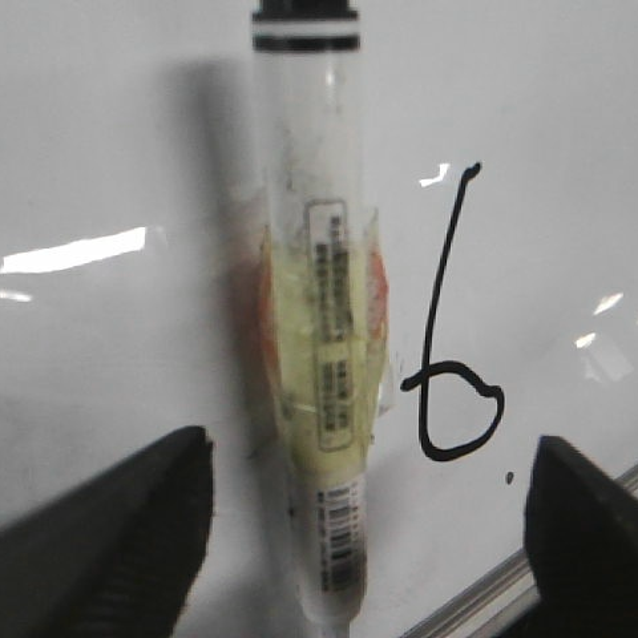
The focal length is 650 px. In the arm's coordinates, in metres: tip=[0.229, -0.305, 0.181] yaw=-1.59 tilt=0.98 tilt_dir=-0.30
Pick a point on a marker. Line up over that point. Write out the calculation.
Marker: at (324, 279)
Where the gripper would land: (363, 480)
Gap right in the picture ~ -0.018 m
Gap up in the picture ~ 0.022 m
Picture right, in the arm's axes = (cos(yaw), sin(yaw)) = (cos(-1.59), sin(-1.59)) = (-0.019, -1.000)
Picture up, in the arm's axes = (-sin(yaw), cos(yaw)) = (1.000, -0.019)
Move = gap right * picture right + gap up * picture up = -0.018 * (-0.019, -1.000) + 0.022 * (1.000, -0.019) = (0.022, 0.018) m
Target = tip + move = (0.229, -0.305) + (0.022, 0.018) = (0.251, -0.287) m
Length of the move = sqrt(0.022**2 + 0.018**2) = 0.028 m
Lined up before the move (within 0.02 m)? 0.028 >= 0.02, so no
